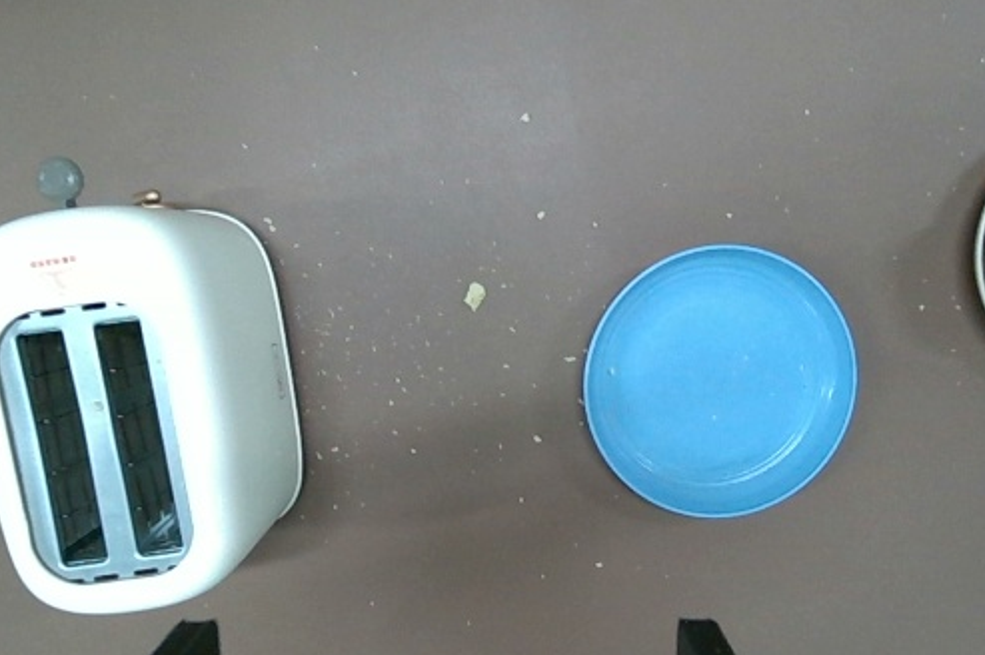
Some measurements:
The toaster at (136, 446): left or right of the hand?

For the toaster at (136, 446), it's left.

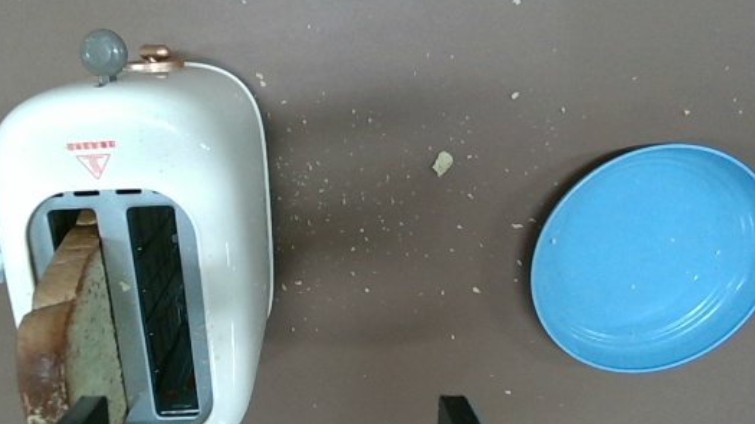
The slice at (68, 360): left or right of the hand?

For the slice at (68, 360), it's left.

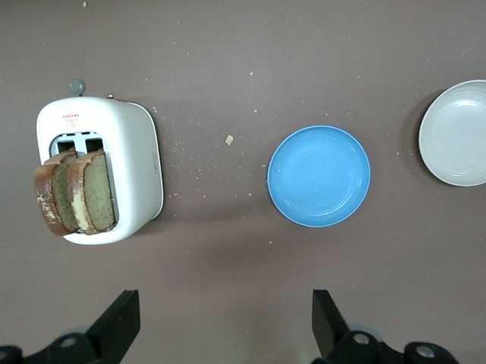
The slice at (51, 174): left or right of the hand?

For the slice at (51, 174), it's left.

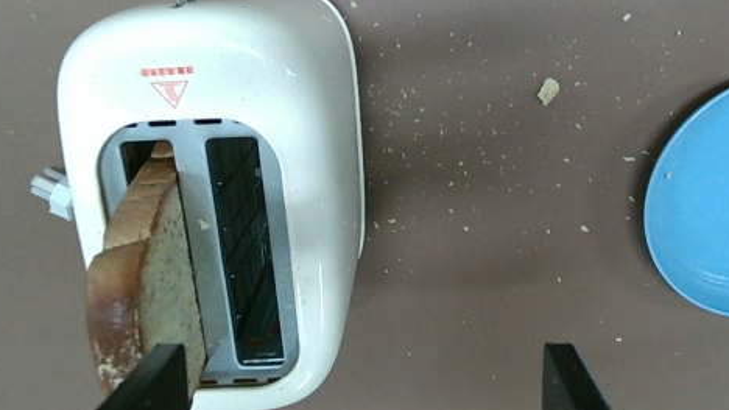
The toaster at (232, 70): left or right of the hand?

For the toaster at (232, 70), it's left.

